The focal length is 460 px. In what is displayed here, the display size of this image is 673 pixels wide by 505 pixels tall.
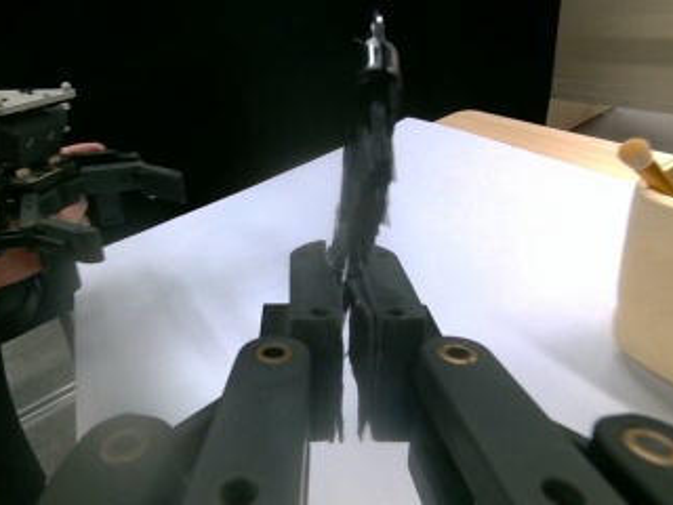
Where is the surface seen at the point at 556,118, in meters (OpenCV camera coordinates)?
(0.829, -0.507, 1.794)

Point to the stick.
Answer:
(364,177)

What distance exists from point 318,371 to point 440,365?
21 mm

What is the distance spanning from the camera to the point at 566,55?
152.6cm

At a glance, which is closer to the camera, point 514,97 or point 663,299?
point 663,299

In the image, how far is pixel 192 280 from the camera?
0.441 meters

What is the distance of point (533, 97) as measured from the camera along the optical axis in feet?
4.242

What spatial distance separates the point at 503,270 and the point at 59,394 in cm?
134.0

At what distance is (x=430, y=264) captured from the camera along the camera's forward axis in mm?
387

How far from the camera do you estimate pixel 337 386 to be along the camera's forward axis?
80 mm

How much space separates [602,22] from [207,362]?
5.134ft

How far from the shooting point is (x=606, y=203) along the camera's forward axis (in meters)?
0.404

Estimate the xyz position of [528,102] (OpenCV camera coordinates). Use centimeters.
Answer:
(52.5, -41.4, 129.3)

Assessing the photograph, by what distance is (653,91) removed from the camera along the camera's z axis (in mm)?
1378

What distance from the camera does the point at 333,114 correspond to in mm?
951

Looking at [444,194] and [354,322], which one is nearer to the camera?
[354,322]

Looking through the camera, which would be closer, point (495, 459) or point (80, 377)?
point (495, 459)

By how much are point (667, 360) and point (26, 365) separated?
1668mm
